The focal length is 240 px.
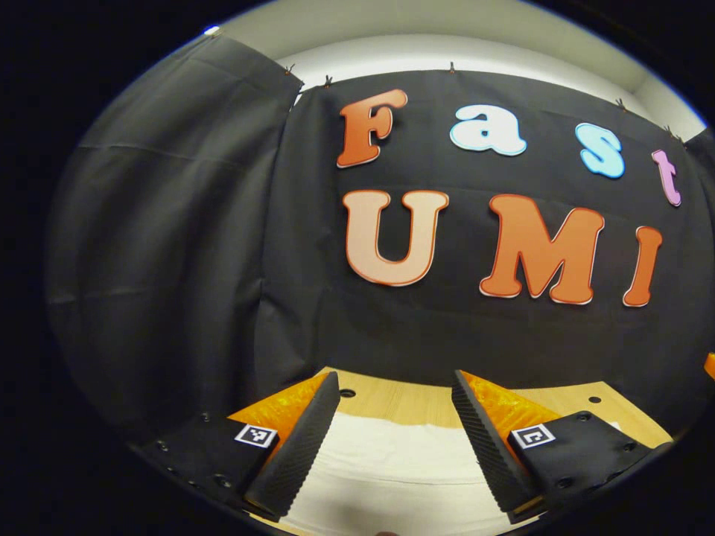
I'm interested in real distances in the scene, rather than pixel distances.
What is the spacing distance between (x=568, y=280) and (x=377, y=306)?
58.9 cm

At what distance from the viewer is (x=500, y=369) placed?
0.571 metres

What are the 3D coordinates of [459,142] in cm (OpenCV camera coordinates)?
(28.4, -42.9, 56.9)

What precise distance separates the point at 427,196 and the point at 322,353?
0.740 metres

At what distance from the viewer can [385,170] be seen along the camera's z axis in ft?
2.230

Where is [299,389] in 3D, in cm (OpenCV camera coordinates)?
(-3.8, 8.4, 12.6)

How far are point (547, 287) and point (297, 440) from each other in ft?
2.227

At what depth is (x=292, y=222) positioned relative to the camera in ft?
2.571

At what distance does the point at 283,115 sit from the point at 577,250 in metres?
1.105

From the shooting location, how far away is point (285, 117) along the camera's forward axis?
71.3 cm

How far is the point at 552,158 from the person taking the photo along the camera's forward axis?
0.446m

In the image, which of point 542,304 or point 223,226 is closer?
point 542,304

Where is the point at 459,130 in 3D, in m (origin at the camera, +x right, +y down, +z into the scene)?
(0.289, -0.480, 0.561)

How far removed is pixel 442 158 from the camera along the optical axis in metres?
0.599

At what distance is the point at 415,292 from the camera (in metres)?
0.686

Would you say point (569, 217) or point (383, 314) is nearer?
point (569, 217)

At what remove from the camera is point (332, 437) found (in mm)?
463

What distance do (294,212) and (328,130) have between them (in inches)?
14.82

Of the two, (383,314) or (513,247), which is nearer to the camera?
(513,247)

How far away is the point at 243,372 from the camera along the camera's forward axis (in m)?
0.784

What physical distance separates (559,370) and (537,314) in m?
0.240
